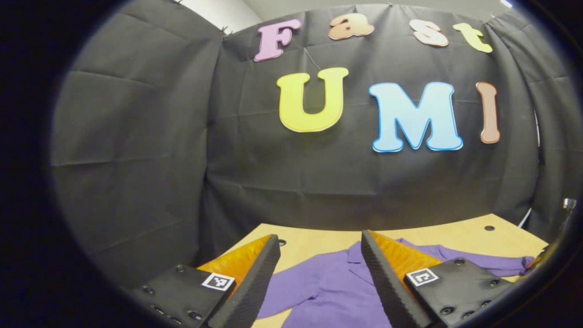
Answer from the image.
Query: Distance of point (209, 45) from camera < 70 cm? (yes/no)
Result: no
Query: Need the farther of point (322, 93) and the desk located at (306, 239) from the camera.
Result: point (322, 93)
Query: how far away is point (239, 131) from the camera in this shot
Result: approximately 98.5 cm
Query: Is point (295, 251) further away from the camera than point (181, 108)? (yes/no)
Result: no
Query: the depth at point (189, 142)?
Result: approximately 98.6 cm
